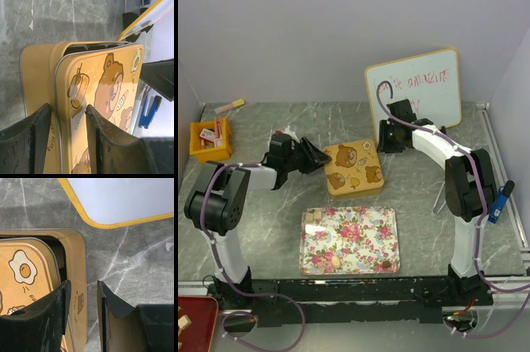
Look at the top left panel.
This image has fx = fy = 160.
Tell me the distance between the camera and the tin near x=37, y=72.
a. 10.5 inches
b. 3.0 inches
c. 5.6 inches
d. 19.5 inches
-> c. 5.6 inches
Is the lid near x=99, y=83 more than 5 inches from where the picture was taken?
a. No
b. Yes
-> b. Yes
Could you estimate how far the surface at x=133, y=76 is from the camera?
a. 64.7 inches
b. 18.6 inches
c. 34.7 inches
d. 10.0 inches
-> d. 10.0 inches
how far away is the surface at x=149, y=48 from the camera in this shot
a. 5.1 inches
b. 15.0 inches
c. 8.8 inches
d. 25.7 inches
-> d. 25.7 inches
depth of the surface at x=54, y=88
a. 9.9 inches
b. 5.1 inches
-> b. 5.1 inches
